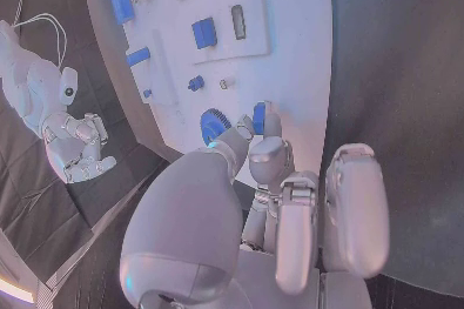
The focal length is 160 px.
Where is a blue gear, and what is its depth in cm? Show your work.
Location: (214, 123)
Endpoints: (201, 132), (223, 114)
Apparent size = sqrt((223 - 201)^2 + (132 - 114)^2) = 28 px
Physical size ≈ 4.2 cm
Distance = focal length * physical size / apparent size = 160 * 4.2 / 28 = 24.0 cm
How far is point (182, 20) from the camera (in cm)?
16.4
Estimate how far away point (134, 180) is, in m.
1.271
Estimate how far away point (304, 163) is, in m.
0.171
